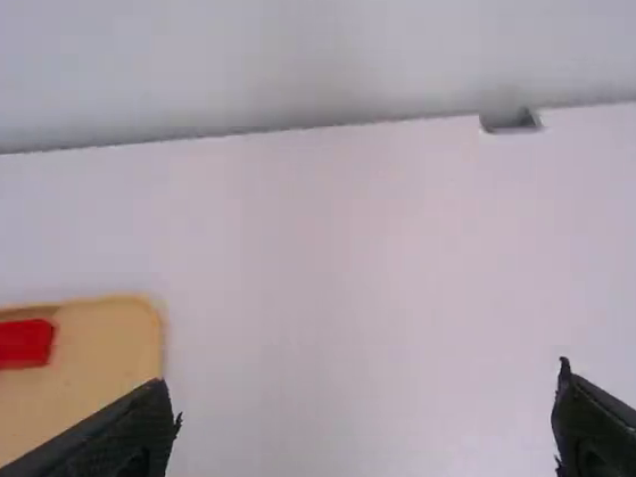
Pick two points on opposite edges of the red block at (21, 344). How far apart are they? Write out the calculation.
Physical size ≈ 3.7 cm
Endpoints: (20, 319), (22, 368)
Size in pixels = √((22 - 20)² + (368 - 319)²) = 49 px
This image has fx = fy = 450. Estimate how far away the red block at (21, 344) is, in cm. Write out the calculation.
Distance = focal length × physical size / size in pixels = 450 × 3.7 / 49 = 34.0 cm
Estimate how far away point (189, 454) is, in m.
0.31
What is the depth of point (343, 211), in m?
0.42
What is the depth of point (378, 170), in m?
0.45
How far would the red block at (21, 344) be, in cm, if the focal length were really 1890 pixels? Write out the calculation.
Distance = focal length × physical size / size in pixels = 1890 × 3.7 / 49 = 142.7 cm
